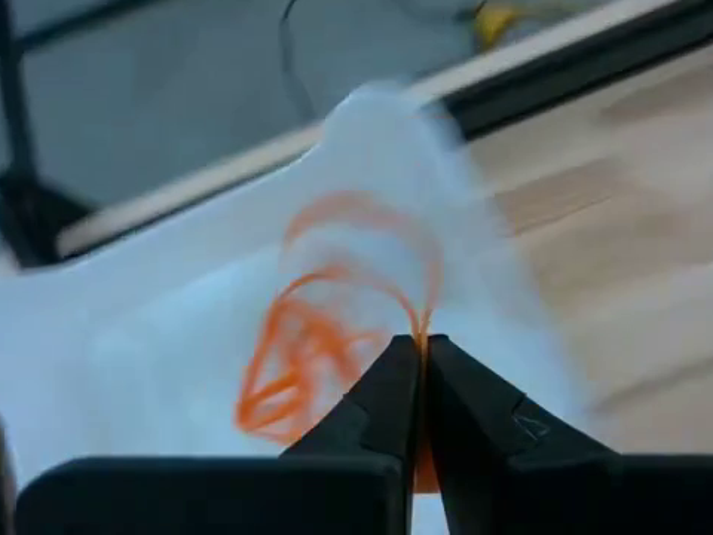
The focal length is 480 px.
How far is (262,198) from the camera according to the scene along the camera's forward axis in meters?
0.20

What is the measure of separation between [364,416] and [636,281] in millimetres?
190

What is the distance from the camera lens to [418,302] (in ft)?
0.72

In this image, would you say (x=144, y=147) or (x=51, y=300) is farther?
(x=144, y=147)

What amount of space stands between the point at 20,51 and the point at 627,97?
66.81 inches

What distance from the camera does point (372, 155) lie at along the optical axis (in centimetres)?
17.9

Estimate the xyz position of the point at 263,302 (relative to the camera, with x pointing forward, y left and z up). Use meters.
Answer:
(0.232, 0.044, -0.017)

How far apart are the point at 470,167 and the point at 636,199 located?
79 millimetres

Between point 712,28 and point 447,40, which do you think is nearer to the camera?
point 712,28

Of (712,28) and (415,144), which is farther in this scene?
(712,28)

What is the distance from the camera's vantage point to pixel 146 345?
0.24m

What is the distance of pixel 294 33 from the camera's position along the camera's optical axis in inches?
50.51

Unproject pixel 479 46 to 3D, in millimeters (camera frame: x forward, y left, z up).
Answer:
(1194, -308, 553)

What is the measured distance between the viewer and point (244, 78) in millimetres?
1275

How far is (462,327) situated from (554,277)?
0.05 metres

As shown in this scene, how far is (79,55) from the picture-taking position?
137.4 centimetres

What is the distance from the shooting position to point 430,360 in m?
0.09
